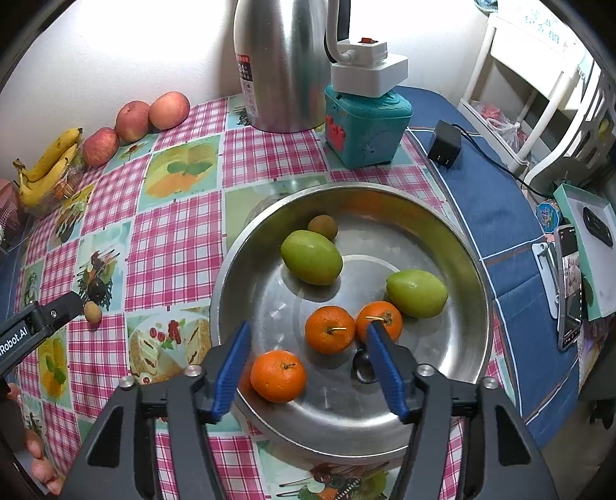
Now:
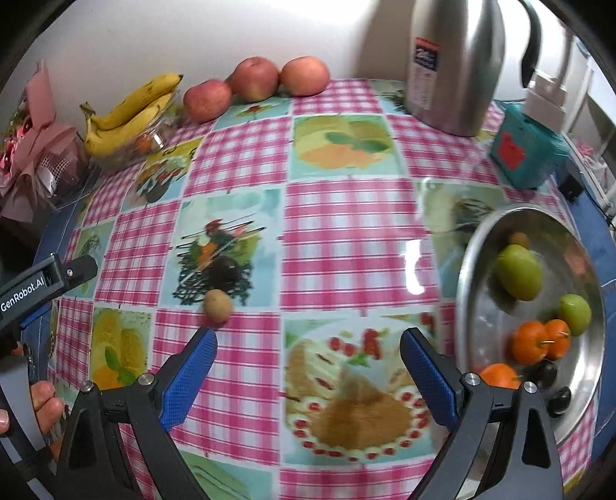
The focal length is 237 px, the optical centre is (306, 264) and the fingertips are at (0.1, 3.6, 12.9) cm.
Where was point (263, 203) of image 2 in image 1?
[121, 234]
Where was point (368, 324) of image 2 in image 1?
[172, 316]
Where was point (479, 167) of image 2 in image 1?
[305, 159]
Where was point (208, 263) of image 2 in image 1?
[89, 284]
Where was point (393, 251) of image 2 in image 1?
[194, 257]
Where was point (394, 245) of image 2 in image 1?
[196, 251]
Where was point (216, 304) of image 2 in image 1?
[89, 311]
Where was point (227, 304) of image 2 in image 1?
[96, 310]
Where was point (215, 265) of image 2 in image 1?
[90, 285]
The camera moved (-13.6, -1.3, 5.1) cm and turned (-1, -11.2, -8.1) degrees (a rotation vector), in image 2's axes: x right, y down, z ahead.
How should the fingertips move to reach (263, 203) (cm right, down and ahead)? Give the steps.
Same point in image 1: (121, 234)
Lens distortion: too large to triangulate
Depth by eye ≈ 21.6 cm
Right of the camera ≈ -4.1 cm
Down from the camera ≈ -5.8 cm
Offset = (right, down, depth) − fingertips = (-4.1, -5.8, 21.6) − (0.1, 3.6, 12.9) = (-4.2, -9.4, 8.7) cm
Between the fingers? no
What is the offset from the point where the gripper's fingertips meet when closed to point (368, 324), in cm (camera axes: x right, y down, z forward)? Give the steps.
Same point in image 1: (172, 316)
Lens distortion: too large to triangulate
Depth by eye ≈ 16.3 cm
Right of the camera ≈ 4.4 cm
Down from the camera ≈ 4.3 cm
Offset = (right, down, depth) − fingertips = (4.4, 4.3, 16.3) − (0.1, 3.6, 12.9) = (4.3, 0.7, 3.4) cm
Between the fingers? no
